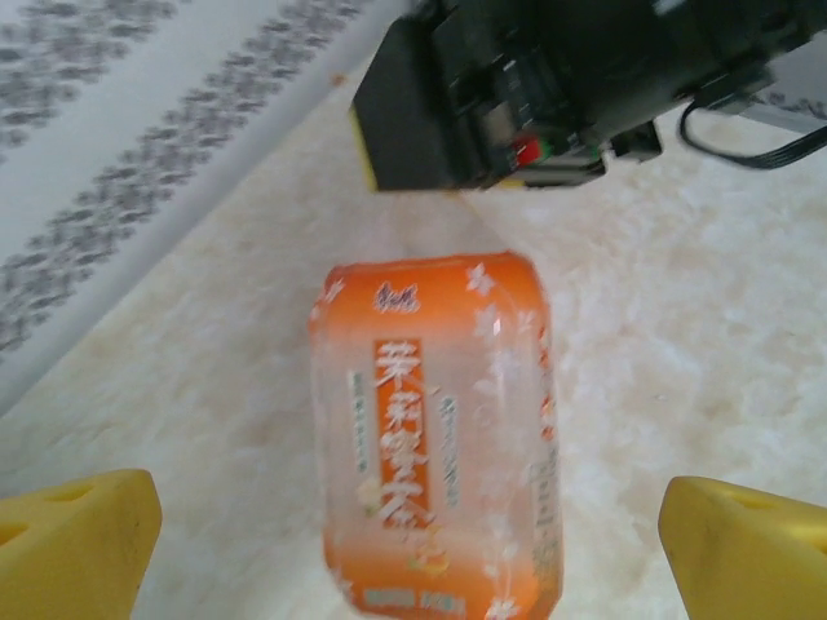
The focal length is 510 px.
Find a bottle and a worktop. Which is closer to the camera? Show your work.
Bottle: at (437, 433), depth: about 18.3 cm
Worktop: at (685, 362), depth: about 37.8 cm
Comparison: 18.3 < 37.8
Answer: bottle
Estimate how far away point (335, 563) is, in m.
0.199
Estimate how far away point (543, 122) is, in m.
0.141
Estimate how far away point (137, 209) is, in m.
0.536
